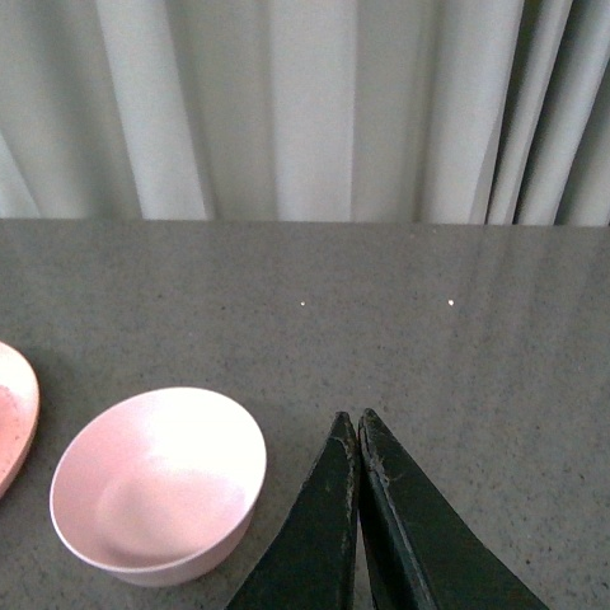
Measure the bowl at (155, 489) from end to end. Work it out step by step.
Physical size ≈ 12.2 cm
Edges: (114, 576), (204, 389)
Size in pixels = √((204 - 114)² + (576 - 389)²) = 208 px
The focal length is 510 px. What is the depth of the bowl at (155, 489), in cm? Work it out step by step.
Depth = focal length × physical size / size in pixels = 510 × 12.2 / 208 = 29.9 cm
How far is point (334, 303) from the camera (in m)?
0.50
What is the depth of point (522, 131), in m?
0.55
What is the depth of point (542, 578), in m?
0.28
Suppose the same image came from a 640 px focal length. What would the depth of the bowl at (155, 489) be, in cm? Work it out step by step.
Depth = focal length × physical size / size in pixels = 640 × 12.2 / 208 = 37.5 cm
